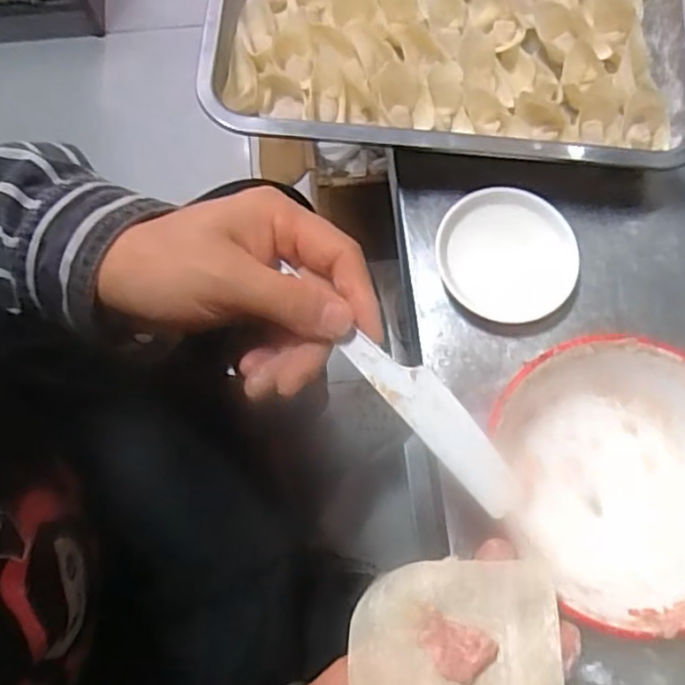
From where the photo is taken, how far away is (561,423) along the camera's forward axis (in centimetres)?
42.8

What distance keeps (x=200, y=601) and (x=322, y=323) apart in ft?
0.89

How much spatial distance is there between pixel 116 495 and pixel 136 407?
0.07m

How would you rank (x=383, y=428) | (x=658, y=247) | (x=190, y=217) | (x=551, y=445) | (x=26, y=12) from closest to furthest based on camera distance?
(x=190, y=217)
(x=551, y=445)
(x=658, y=247)
(x=383, y=428)
(x=26, y=12)

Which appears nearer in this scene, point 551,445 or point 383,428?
point 551,445

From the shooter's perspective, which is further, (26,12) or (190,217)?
(26,12)

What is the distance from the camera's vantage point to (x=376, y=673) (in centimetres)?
30.9

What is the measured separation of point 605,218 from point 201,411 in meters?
0.34

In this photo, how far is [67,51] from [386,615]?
1280 millimetres

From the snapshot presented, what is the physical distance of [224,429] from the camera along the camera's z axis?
21.36 inches

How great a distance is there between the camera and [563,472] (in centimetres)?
42.7

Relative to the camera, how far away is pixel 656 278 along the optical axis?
0.47 metres

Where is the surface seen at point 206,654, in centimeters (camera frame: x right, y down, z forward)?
(-9.2, 21.1, 46.3)

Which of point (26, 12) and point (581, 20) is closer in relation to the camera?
point (581, 20)

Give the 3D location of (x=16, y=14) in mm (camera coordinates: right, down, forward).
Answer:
(-585, -588, 1196)

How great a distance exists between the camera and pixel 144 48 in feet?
4.20

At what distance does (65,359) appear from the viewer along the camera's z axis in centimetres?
53.5

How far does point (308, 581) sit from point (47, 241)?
30.1 cm

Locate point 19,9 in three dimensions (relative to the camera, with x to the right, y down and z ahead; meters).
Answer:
(-0.576, -0.595, 1.190)

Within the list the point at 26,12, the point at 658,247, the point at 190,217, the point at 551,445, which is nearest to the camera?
the point at 190,217

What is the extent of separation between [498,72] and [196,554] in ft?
1.35

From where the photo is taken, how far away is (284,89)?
470 mm

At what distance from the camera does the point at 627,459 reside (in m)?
0.43
